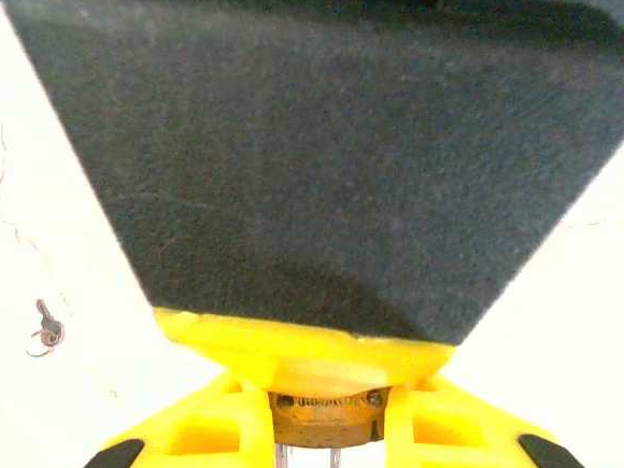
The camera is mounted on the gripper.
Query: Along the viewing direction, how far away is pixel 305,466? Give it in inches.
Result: 7.2 inches.
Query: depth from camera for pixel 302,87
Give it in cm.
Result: 3.5 centimetres.
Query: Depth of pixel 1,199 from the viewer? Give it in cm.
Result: 27.2 centimetres.
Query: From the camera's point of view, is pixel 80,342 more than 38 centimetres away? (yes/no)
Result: No.
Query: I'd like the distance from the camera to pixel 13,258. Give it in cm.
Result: 25.9 centimetres.
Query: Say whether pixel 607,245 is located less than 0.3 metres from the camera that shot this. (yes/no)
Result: Yes.
